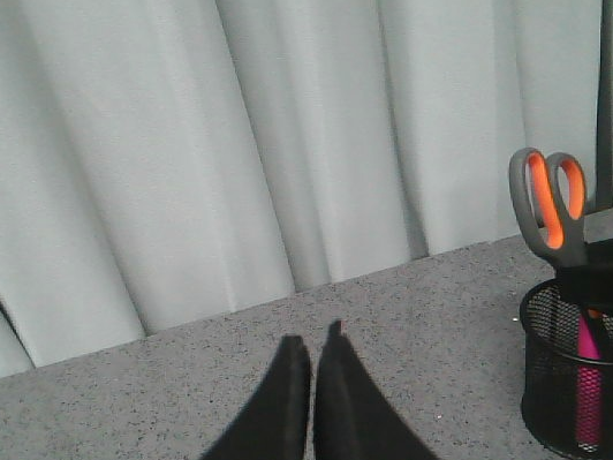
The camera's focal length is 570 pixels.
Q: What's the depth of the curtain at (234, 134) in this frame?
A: That's 49.2cm.
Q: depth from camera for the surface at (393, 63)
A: I'd say 53.8cm.
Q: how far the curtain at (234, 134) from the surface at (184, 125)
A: The distance is about 4.4cm.
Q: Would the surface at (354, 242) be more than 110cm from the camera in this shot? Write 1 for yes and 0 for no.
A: 0
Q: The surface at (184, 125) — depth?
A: That's 47.2cm.
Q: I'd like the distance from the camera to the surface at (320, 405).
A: Close to 9.6cm.
